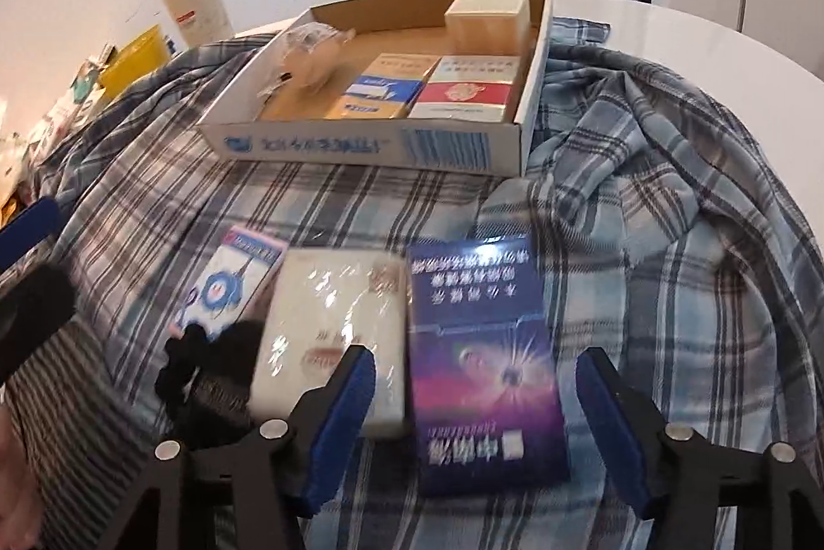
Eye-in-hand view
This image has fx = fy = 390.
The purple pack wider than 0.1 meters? no
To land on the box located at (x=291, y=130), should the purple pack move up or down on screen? up
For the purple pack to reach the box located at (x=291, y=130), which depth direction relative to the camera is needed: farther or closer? farther
